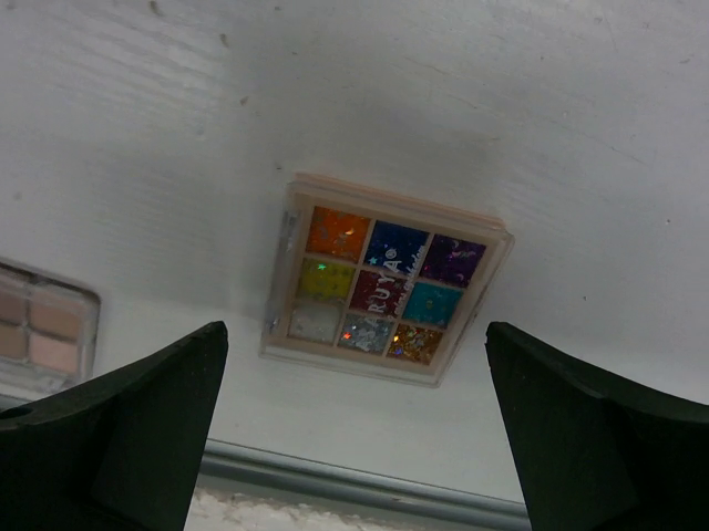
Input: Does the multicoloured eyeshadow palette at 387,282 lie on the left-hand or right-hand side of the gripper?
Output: right
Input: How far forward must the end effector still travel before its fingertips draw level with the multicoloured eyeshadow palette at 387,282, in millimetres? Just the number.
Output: 13
